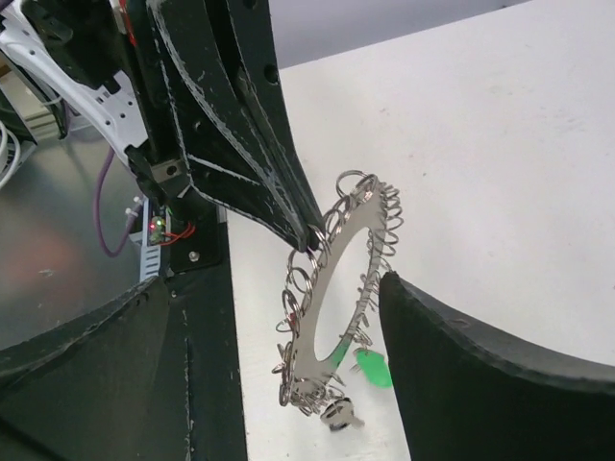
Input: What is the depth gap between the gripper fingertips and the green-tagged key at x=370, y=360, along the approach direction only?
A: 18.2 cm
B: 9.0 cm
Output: B
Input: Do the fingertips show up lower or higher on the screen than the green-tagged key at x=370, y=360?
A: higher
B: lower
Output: A
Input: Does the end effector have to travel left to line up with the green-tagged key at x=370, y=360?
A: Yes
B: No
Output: B
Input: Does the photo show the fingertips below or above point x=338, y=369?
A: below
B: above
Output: B
